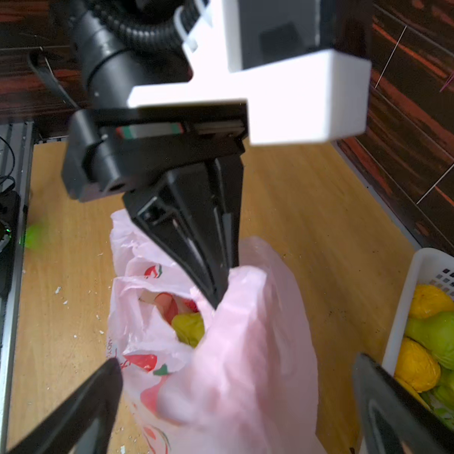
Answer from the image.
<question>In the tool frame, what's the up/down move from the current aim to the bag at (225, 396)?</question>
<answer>down 0.7 centimetres</answer>
